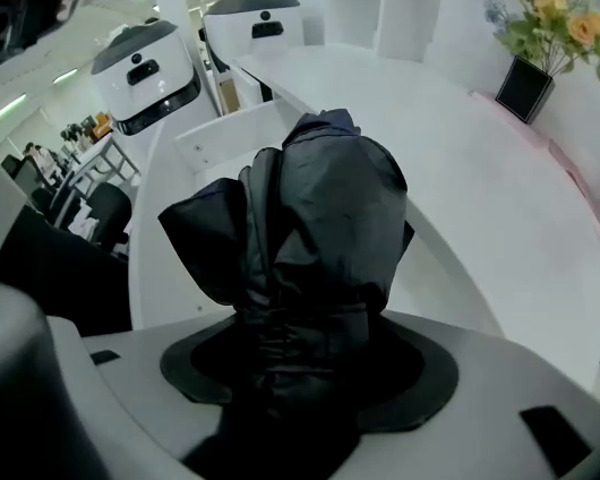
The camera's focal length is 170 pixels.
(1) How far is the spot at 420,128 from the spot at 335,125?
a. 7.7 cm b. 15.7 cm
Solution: b. 15.7 cm
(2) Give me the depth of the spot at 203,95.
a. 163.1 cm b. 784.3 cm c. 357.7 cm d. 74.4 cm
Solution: d. 74.4 cm
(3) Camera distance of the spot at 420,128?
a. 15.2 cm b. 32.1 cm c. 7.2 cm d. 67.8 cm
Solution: a. 15.2 cm
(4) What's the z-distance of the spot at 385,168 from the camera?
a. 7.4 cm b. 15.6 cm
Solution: a. 7.4 cm
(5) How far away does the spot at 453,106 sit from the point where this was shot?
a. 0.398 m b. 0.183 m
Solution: b. 0.183 m
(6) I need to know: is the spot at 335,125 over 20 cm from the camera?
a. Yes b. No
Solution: b. No
